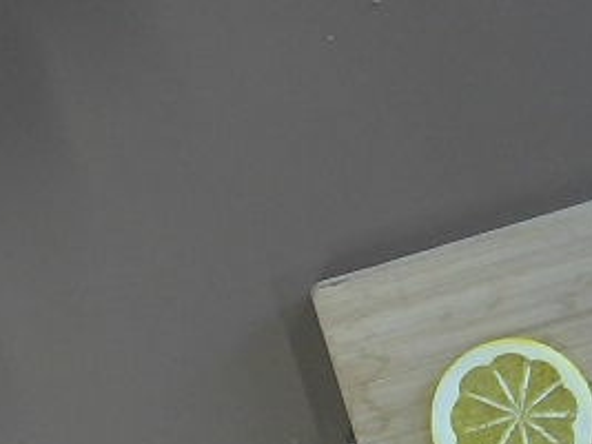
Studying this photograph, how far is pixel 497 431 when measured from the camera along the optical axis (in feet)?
1.246

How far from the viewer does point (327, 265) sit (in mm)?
403

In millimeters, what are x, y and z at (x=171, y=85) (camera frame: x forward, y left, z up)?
(408, 49, 54)

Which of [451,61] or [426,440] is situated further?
[451,61]

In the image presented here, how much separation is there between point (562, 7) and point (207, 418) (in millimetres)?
207

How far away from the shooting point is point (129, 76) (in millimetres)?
409

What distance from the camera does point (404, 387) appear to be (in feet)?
1.262

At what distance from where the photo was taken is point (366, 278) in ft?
1.273

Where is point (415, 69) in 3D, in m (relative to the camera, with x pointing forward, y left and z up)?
(0.408, -0.045, 0.058)

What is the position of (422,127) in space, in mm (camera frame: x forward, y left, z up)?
(407, -48, 36)

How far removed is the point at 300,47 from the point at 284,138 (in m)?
0.036

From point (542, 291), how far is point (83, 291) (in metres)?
0.174

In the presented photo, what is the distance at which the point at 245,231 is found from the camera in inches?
15.91

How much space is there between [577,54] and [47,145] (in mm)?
207

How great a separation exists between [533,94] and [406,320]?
0.100 meters

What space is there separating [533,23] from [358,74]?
6.8 cm

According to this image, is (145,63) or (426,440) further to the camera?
(145,63)

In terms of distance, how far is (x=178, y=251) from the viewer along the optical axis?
40.4 centimetres

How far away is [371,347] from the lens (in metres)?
0.386

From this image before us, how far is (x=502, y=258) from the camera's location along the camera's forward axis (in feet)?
1.274
